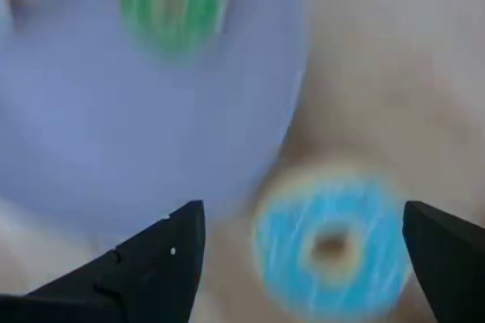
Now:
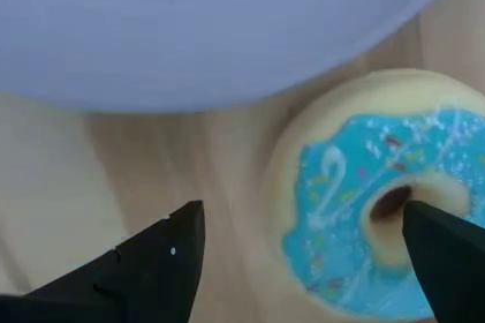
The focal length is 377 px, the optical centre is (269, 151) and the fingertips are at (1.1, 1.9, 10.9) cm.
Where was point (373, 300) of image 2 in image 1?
[328, 303]
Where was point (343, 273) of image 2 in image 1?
[301, 291]
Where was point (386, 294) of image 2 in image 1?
[334, 302]
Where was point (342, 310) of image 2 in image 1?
[314, 315]
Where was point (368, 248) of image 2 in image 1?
[310, 273]
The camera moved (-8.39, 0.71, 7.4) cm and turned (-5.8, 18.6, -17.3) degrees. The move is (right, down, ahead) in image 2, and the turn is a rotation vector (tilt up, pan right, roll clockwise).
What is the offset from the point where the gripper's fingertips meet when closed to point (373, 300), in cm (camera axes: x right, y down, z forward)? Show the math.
In image 1: (328, 303)
Lens distortion: small
With the camera's turn undone = (328, 303) rotated by (5.8, -18.6, 17.3) degrees = (164, 255)
Shift in x = 164 - 373 = -209 px
Pixels from centre = 164 - 269 = -105 px
Depth = (focal length · move right - pixels from centre · move ahead) / shift = (377 · (-8.39) - (-105) · 7.4) / (-209) = (-3163.03 - (-777)) / (-209) = -2386.03 / (-209) = 11.4 cm
Right of the camera = (x - centre x) · depth / focal length = (373 - 269) · 11.4 / 377 = 3.1 cm
Down from the camera = (y - centre y) · depth / focal length = (300 - 151) · 11.4 / 377 = 4.5 cm
Offset = (right, down, depth) - fingertips = (3.1, 4.5, 11.4) - (1.1, 1.9, 10.9) = (2.0, 2.6, 0.5) cm
Is that point where the fingertips would close? no
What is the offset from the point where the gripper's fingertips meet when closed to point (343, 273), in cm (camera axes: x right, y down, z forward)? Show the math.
In image 1: (301, 291)
Lens distortion: small
With the camera's turn undone = (301, 291) rotated by (5.8, -18.6, 17.3) degrees = (141, 239)
Shift in x = 141 - 343 = -202 px
Pixels from centre = 141 - 269 = -128 px
Depth = (focal length · move right - pixels from centre · move ahead) / shift = (377 · (-8.39) - (-128) · 7.4) / (-202) = (-3163.03 - (-947.2)) / (-202) = -2215.83 / (-202) = 11.0 cm
Right of the camera = (x - centre x) · depth / focal length = (343 - 269) · 11.0 / 377 = 2.2 cm
Down from the camera = (y - centre y) · depth / focal length = (273 - 151) · 11.0 / 377 = 3.6 cm
Offset = (right, down, depth) - fingertips = (2.2, 3.6, 11.0) - (1.1, 1.9, 10.9) = (1.1, 1.7, 0.1) cm
Is that point where the fingertips would close? maybe
